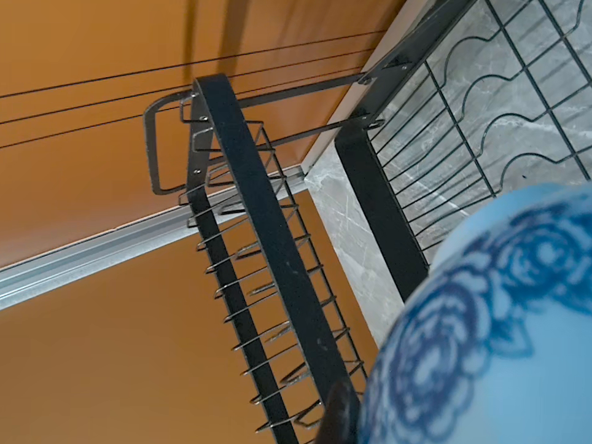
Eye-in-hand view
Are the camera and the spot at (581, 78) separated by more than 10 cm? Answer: Yep.
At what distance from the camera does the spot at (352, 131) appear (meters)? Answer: 0.493 m, roughly.
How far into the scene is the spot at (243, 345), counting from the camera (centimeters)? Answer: Looks like 40.3 cm.
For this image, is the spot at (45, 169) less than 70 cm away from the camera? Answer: Yep.
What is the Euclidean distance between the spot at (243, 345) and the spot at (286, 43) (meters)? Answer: Close to 0.279 m.
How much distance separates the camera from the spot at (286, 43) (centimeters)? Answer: It's roughly 42.2 cm from the lens.
